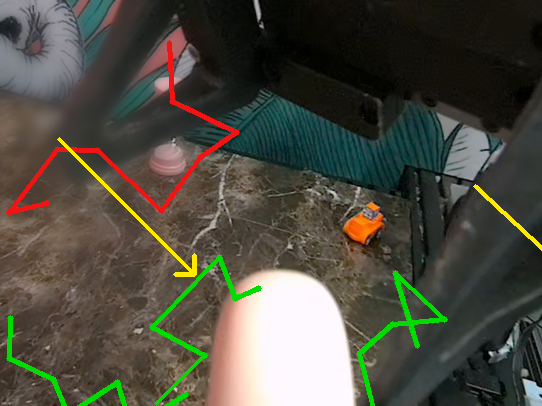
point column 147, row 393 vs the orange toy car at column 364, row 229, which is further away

orange toy car at column 364, row 229

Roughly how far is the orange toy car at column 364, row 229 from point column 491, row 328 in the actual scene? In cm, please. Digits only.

47.2

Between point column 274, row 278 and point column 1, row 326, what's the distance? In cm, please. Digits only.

40.8

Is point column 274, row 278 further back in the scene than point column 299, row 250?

No.

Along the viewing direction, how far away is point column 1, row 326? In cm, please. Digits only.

42.2

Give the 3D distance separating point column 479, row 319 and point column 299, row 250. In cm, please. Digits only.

45.3

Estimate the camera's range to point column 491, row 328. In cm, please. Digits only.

11.6

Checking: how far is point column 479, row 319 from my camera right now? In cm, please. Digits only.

11.1

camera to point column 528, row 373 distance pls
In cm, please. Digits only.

47.5

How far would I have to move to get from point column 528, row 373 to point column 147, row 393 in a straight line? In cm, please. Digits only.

32.4

